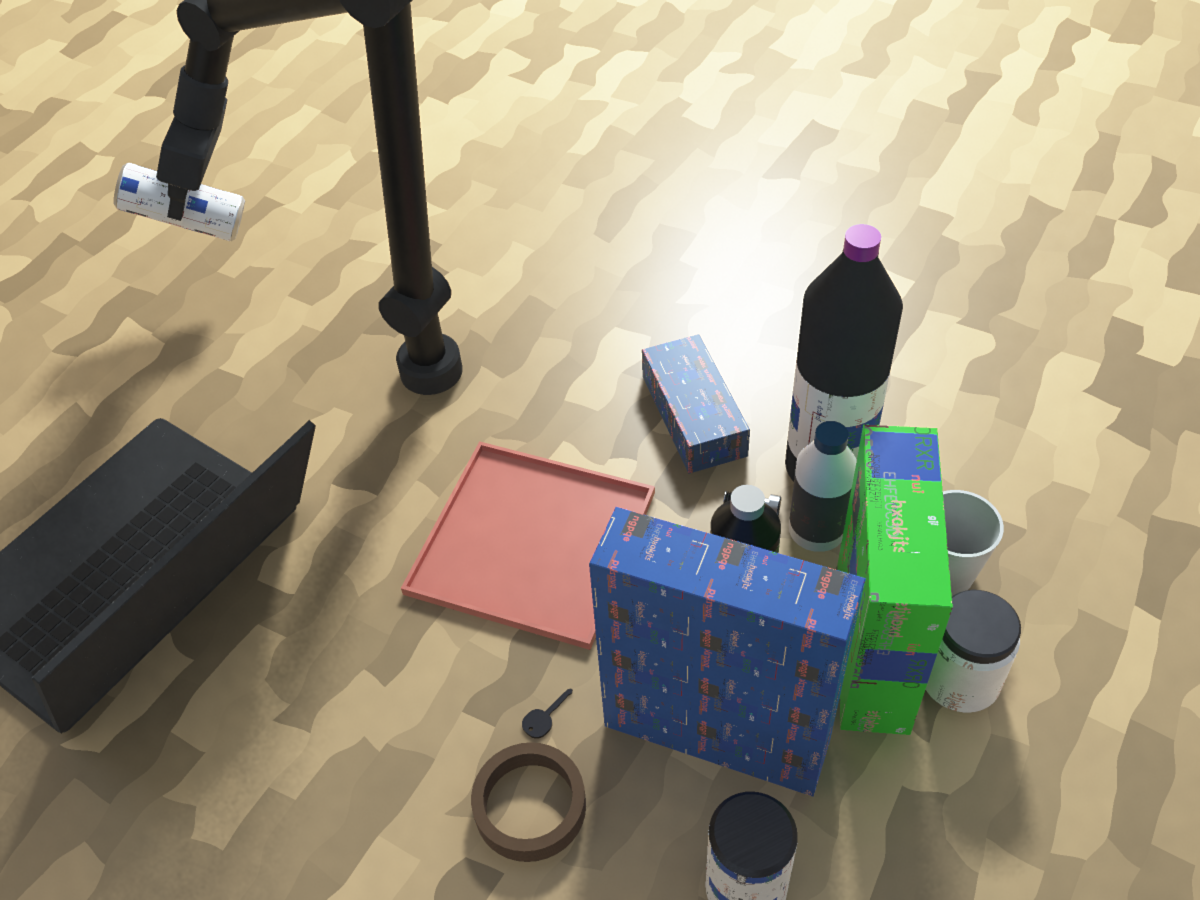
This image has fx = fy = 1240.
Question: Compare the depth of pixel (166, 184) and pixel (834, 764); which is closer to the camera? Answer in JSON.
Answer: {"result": "pixel (834, 764)"}

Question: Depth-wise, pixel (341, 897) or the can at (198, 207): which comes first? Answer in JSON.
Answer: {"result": "pixel (341, 897)"}

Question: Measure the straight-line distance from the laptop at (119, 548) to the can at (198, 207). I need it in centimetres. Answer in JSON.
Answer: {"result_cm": 39.4}

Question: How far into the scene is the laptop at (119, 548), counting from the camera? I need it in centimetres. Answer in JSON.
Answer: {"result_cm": 124.5}

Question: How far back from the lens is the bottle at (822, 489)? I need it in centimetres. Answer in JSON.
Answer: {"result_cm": 114.0}

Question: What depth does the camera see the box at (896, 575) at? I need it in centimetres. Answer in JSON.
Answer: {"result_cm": 94.5}

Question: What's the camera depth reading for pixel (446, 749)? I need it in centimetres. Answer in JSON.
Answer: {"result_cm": 110.5}

